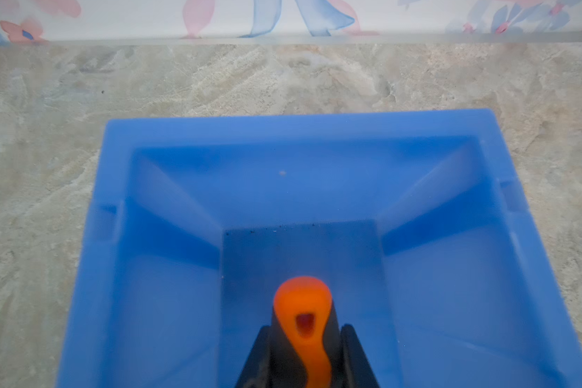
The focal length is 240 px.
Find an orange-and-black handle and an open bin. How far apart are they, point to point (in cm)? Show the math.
Orange-and-black handle: pixel (303, 338), depth ≈ 7.0 cm
Open bin: pixel (301, 129), depth ≈ 9.1 cm
Offset in the image plane ≈ 6.4 cm
Depth offset = 9.1 − 7.0 = 2.1 cm
Distance = √(offset in the image plane² + depth offset²) = √(6.4² + 2.1²) = 6.7 cm
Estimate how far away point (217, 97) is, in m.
0.23
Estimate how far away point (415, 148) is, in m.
0.10
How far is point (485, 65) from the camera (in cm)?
26.1
